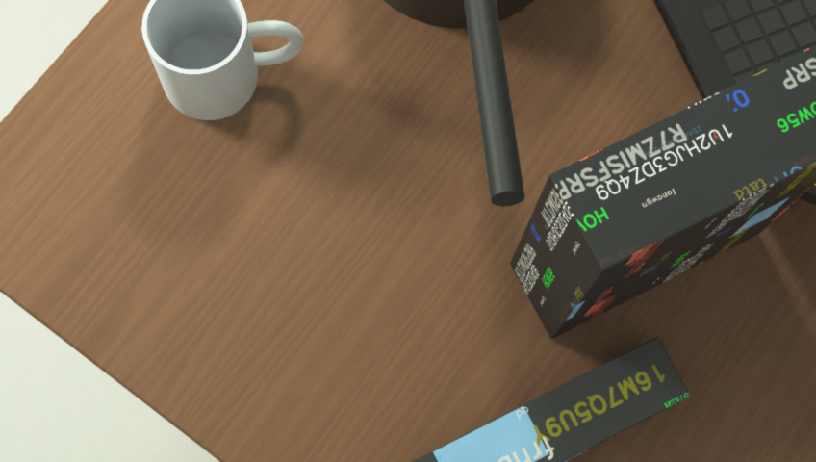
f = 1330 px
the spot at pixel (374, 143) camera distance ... 973mm
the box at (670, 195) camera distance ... 744mm
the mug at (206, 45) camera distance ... 984mm
